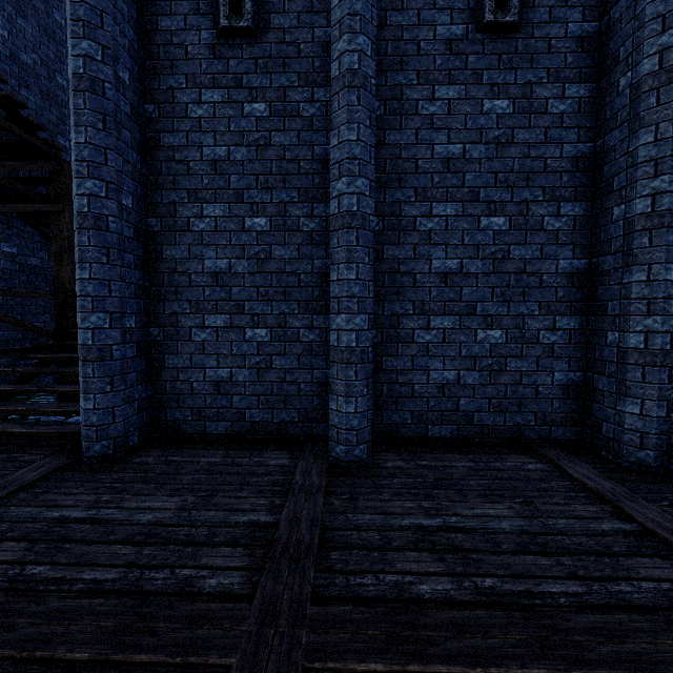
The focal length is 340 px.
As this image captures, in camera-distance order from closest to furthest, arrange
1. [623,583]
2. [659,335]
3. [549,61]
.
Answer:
1. [623,583]
2. [659,335]
3. [549,61]

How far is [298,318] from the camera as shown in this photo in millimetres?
4613

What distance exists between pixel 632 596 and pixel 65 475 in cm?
497

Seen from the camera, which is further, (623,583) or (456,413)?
(456,413)

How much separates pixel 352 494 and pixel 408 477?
71 centimetres

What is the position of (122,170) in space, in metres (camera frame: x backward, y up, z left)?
(-4.08, 2.01, 2.59)

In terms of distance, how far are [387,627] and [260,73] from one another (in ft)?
19.2

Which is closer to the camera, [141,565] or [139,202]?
[141,565]

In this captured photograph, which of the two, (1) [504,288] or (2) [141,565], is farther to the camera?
(1) [504,288]

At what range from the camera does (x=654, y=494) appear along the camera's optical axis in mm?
3281

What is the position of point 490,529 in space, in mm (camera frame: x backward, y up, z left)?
(-2727, -1564, -1248)

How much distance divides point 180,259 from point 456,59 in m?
4.50

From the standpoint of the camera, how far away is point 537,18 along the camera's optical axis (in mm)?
4320

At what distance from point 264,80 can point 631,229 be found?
4883 mm

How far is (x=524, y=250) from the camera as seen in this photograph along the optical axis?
4.48 meters

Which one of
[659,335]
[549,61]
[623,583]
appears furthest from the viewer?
[549,61]

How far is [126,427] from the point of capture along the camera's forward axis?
165 inches

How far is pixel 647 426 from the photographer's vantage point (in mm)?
3766

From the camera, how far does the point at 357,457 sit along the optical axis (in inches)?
151

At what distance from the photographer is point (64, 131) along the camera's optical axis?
339 inches

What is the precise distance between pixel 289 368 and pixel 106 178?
312 cm

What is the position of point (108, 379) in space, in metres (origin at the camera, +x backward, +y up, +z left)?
(-3.97, -0.50, 2.69)

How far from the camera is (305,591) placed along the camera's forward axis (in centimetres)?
205
